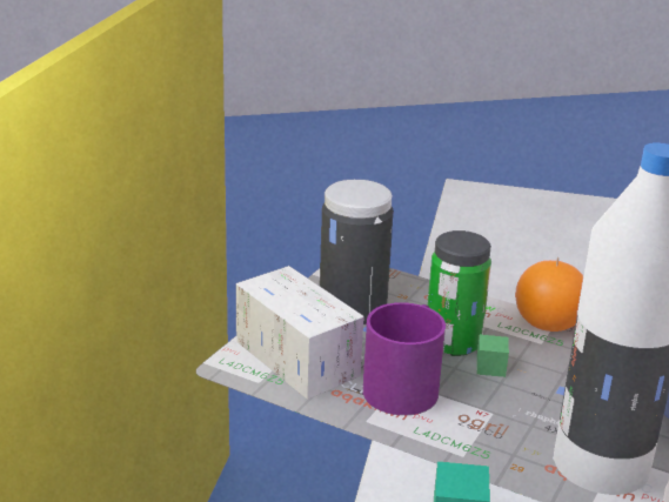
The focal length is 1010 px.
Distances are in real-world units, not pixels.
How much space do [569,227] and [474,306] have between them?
0.379 metres

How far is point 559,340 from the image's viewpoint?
1.110 meters

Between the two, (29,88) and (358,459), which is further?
(358,459)

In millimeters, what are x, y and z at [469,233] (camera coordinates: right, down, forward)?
(143, -19, 1057)

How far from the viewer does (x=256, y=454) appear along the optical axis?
1.851m

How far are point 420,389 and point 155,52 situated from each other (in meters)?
0.547

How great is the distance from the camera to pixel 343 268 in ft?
3.560

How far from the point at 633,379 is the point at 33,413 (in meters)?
0.589

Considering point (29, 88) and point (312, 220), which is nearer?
point (29, 88)

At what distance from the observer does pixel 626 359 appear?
32.33 inches

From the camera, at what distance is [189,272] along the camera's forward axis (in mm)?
1473

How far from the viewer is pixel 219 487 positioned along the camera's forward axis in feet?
5.805

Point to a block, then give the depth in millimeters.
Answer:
[461, 495], 815 millimeters

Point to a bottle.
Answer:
[628, 330]

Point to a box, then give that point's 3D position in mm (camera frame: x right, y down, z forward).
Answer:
[299,330], at (-34, 77, 974)

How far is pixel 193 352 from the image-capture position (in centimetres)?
154.2

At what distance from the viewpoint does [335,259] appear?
3.560 feet

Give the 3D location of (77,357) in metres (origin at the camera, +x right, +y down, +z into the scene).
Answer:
(-0.283, 0.118, 1.115)

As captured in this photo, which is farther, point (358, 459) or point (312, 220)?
point (312, 220)

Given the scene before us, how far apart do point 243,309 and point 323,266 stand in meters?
0.108
